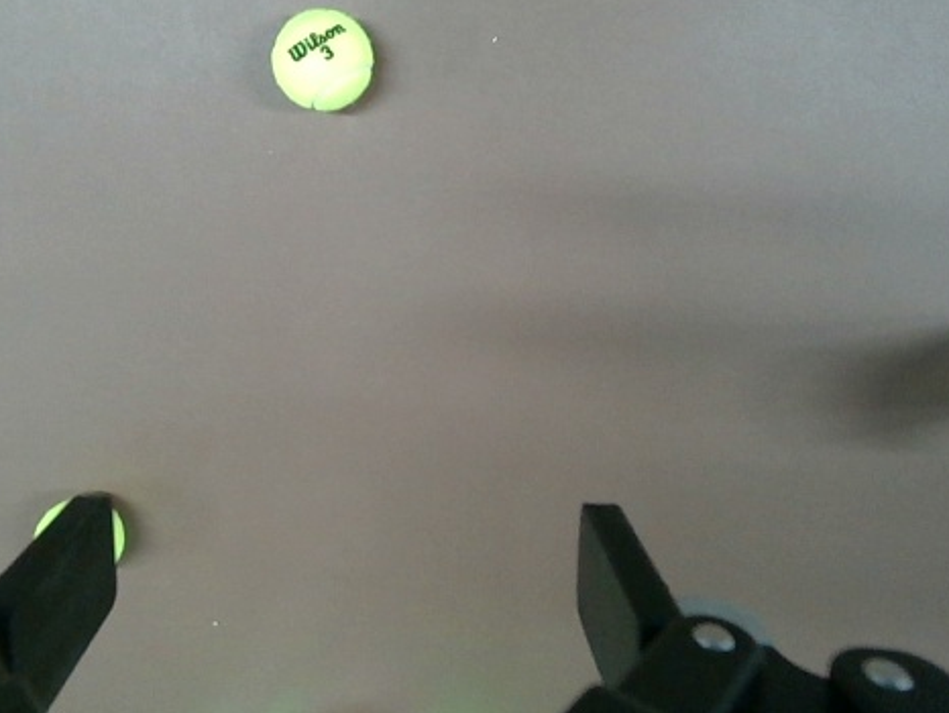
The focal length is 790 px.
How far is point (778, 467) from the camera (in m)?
0.631
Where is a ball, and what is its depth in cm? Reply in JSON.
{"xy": [320, 58], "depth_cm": 51.5}
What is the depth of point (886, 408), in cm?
62.0
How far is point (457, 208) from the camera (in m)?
0.595
